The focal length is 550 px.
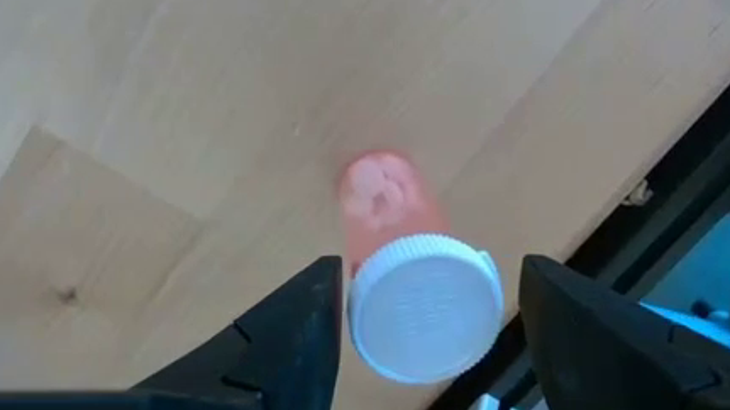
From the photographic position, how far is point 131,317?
16.0 centimetres

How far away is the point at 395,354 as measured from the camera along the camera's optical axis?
93mm

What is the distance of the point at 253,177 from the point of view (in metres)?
0.147

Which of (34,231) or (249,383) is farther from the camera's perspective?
(34,231)

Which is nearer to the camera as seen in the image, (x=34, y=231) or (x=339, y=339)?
(x=339, y=339)

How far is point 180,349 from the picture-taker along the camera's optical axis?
16.8 cm

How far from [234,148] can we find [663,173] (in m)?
0.129

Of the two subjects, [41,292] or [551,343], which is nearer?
[551,343]

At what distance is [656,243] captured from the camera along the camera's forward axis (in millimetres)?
173

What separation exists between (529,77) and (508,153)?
0.072ft

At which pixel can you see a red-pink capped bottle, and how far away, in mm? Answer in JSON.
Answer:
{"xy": [410, 300], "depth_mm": 89}

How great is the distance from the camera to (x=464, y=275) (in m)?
0.089

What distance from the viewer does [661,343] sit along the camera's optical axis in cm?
6.8

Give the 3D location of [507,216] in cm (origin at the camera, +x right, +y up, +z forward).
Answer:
(4.3, -0.3, 16.4)

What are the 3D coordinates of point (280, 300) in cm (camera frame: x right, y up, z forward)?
(-1.3, -1.4, 8.3)

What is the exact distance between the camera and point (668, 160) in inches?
6.58

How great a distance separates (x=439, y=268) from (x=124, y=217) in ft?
0.316

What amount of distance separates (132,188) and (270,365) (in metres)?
0.096
